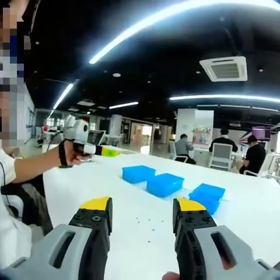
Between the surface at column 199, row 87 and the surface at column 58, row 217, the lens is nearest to the surface at column 58, row 217.
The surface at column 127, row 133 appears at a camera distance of 5.0 meters.
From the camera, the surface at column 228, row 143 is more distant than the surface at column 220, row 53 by 0.6 meters.
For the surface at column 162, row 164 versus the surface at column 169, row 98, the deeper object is the surface at column 169, row 98.
